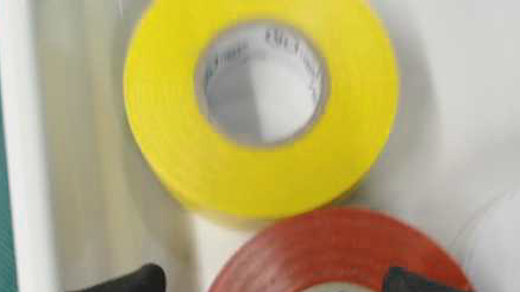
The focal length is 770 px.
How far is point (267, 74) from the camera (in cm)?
23.0
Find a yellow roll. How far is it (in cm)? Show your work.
Position in the image: (295, 8)
Edge pixels: (124, 89), (398, 89)
Size in the image = 398 − 124 = 274 px
True size ≈ 7.4 cm
Depth = focal length × true size / size in the image = 770 × 7.4 / 274 = 20.8 cm
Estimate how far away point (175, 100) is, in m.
0.21
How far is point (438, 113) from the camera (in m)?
0.23
